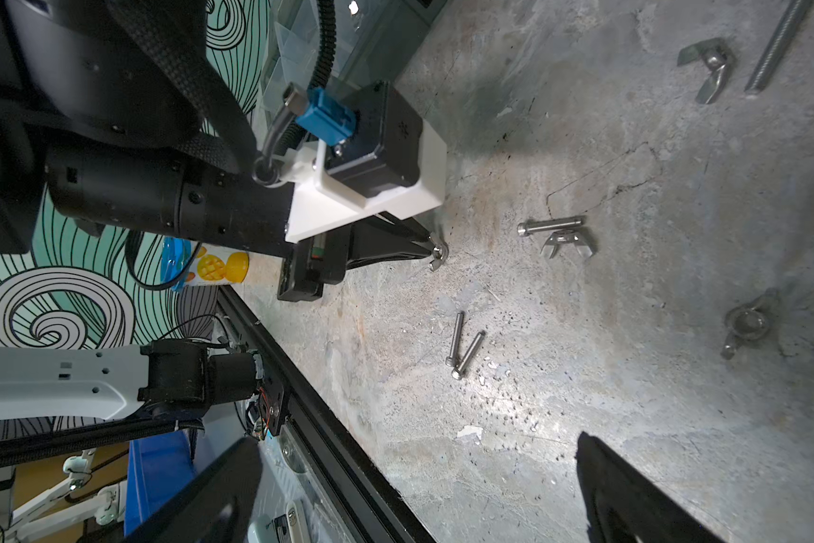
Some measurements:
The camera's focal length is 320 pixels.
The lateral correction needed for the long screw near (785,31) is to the right.
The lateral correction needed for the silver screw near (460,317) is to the right.
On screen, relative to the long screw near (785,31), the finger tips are lower.
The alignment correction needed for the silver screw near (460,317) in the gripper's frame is 35 millimeters right and 39 millimeters down.
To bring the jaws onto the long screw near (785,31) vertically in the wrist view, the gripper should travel 112 millimeters up.
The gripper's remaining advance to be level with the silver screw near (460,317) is 128 millimeters.
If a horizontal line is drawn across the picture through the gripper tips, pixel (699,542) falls below it.
